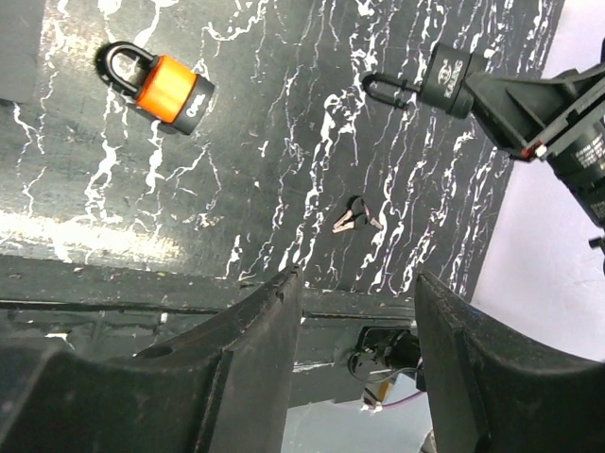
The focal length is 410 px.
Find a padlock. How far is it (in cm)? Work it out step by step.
Location: (174, 92)
Endpoints: (139, 105), (168, 56)
Span in the image = √((168 - 139)² + (105 - 56)²) = 57 px
Actual span ≈ 4.1 cm
Depth = focal length · actual span / span in the image = 410 · 4.1 / 57 = 29.5 cm
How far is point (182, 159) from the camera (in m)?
0.337
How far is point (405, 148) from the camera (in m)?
0.559
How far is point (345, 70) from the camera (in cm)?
44.4
